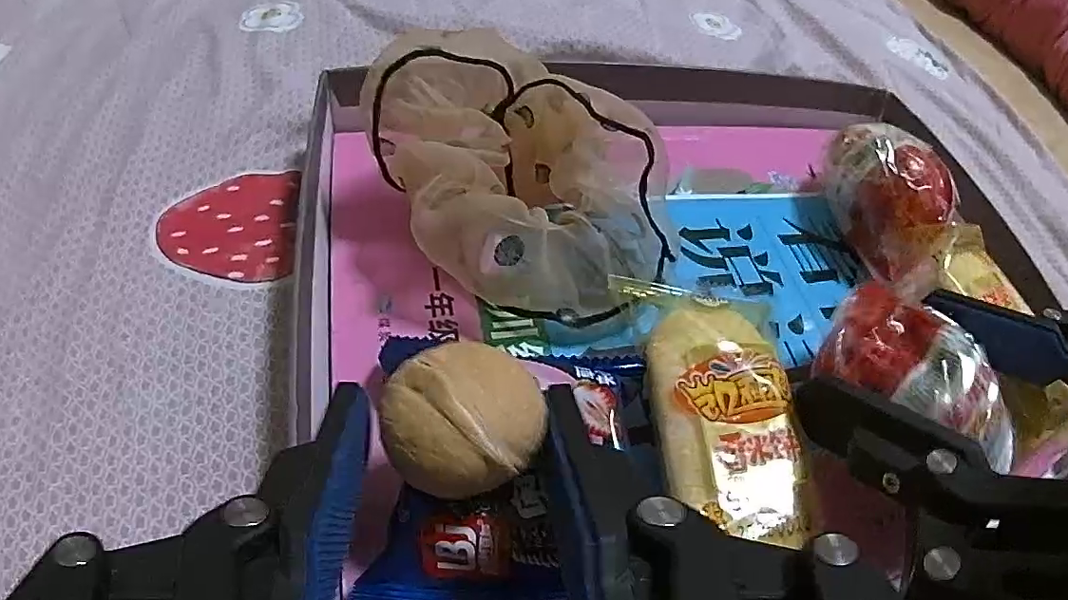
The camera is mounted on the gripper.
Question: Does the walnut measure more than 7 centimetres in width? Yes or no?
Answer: No.

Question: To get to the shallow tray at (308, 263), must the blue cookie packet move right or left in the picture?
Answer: left

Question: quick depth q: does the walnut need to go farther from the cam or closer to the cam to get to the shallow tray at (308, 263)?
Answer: farther

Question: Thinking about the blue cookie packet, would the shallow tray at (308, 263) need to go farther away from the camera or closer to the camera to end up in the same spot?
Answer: closer

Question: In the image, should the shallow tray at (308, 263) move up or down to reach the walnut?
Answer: down

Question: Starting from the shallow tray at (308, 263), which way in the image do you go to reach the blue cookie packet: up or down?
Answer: down

